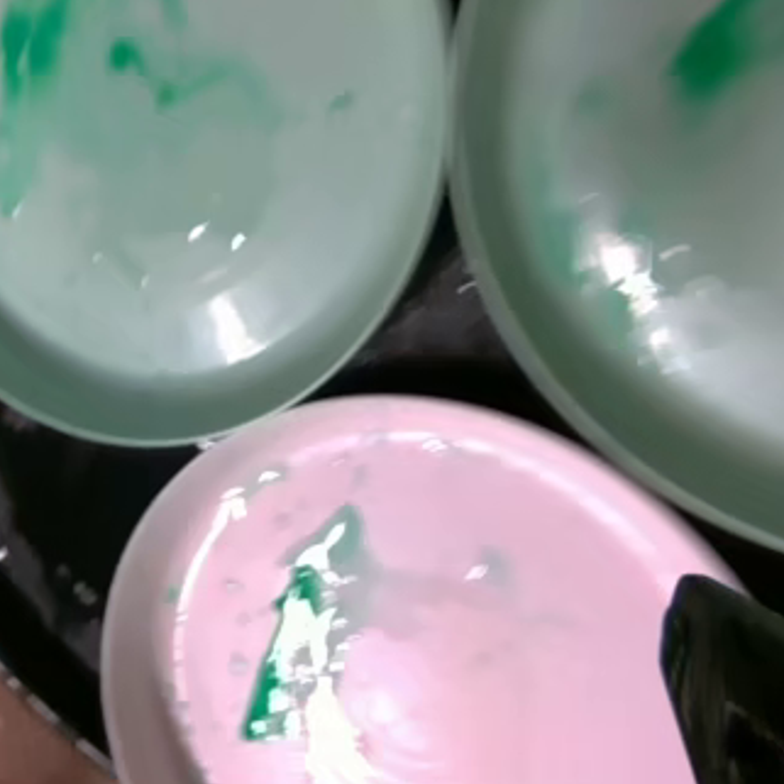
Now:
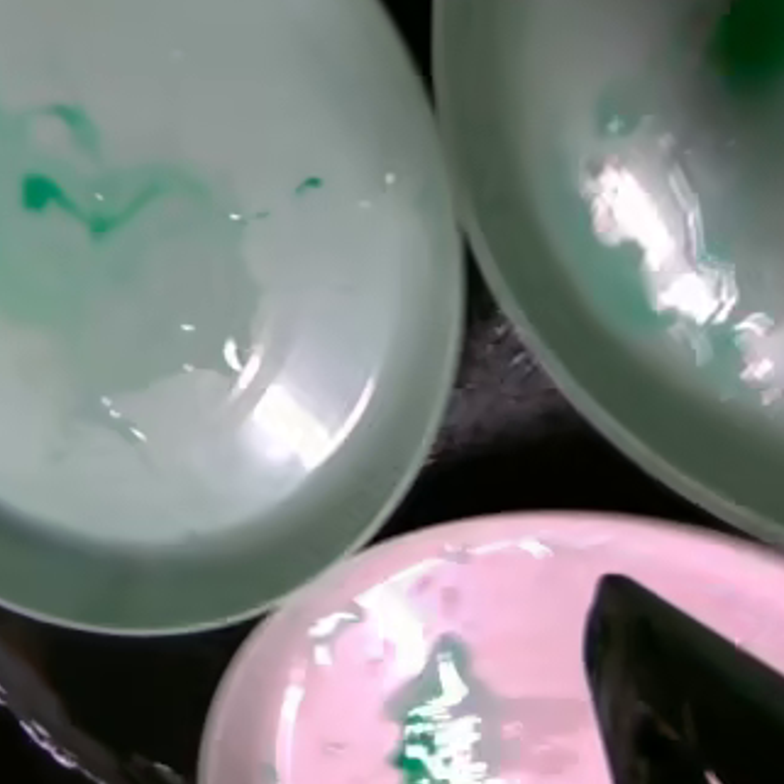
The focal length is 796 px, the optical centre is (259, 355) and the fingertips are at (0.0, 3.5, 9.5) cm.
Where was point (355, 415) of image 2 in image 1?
[321, 303]
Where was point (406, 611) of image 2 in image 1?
[322, 478]
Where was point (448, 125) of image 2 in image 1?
[457, 77]
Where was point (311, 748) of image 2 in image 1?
[212, 581]
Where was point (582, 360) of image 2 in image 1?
[512, 291]
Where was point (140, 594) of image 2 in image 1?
[107, 410]
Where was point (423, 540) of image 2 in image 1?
[350, 413]
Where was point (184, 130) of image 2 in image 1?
[255, 34]
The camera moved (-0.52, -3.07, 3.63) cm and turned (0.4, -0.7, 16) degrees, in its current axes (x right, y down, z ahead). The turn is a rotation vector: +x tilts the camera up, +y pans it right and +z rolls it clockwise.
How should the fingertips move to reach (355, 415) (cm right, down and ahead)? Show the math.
In image 1: (321, 303)
Lens distortion: small
Corrected for the turn = (321, 303) rotated by (-0.4, 0.7, -16) degrees = (315, 292)
Shift in y = 292 - 415 = -123 px
Pixels from centre = 292 - 355 = -63 px
Depth = (focal length · move down - pixels from centre · move ahead) / shift = (796 · (-3.07) - (-63) · 3.63) / (-123) = (-2443.72 - (-228.69)) / (-123) = -2215.03 / (-123) = 18.0 cm
Right of the camera = (x - centre x) · depth / focal length = (355 - 259) · 18.0 / 796 = 2.2 cm
Down from the camera = (y - centre y) · depth / focal length = (415 - 355) · 18.0 / 796 = 1.4 cm
Offset = (right, down, depth) - fingertips = (2.2, 1.4, 18.0) - (0.0, 3.5, 9.5) = (2.2, -2.1, 8.5) cm
Would closing now pinch that exact spot? no
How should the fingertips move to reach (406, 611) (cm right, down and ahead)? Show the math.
In image 1: (322, 478)
Lens distortion: small
Corrected for the turn = (322, 478) rotated by (-0.4, 0.7, -16) degrees = (364, 460)
Shift in y = 460 - 611 = -151 px
Pixels from centre = 460 - 355 = 105 px
Depth = (focal length · move down - pixels from centre · move ahead) / shift = (796 · (-3.07) - 105 · 3.63) / (-151) = (-2443.72 - 381.15) / (-151) = -2824.87 / (-151) = 18.7 cm
Right of the camera = (x - centre x) · depth / focal length = (406 - 259) · 18.7 / 796 = 3.5 cm
Down from the camera = (y - centre y) · depth / focal length = (611 - 355) · 18.7 / 796 = 6.0 cm
Offset = (right, down, depth) - fingertips = (3.5, 6.0, 18.7) - (0.0, 3.5, 9.5) = (3.5, 2.5, 9.2) cm
Would closing now pinch that exact spot? no
